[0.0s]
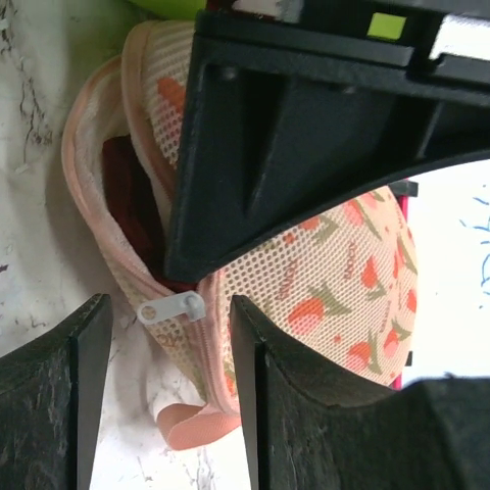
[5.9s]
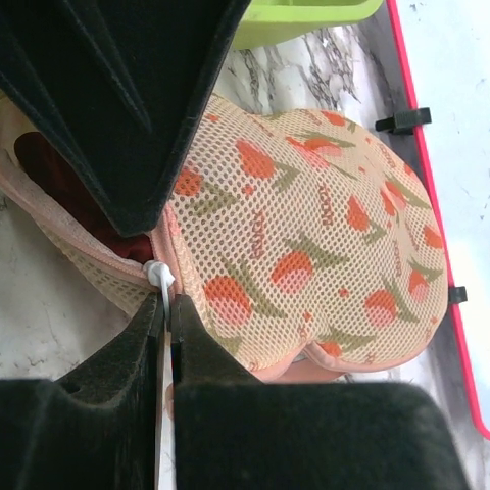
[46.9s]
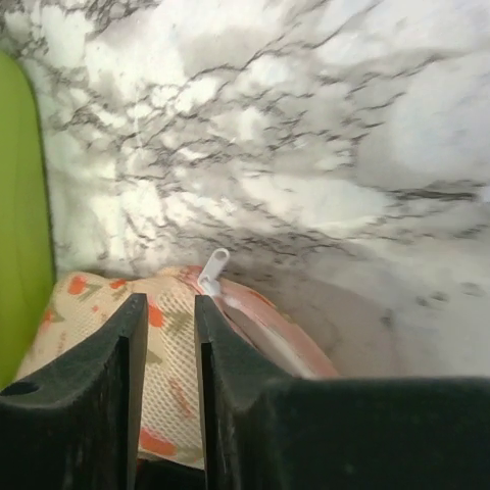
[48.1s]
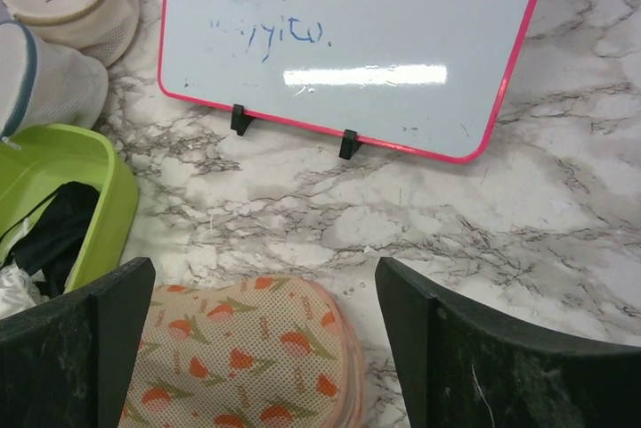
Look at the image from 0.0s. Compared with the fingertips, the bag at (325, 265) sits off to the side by 7 centimeters to the right.
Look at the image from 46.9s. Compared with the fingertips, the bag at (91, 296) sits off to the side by 6 centimeters to the left.
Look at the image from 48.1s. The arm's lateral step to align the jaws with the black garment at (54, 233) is 28 centimeters to the left.
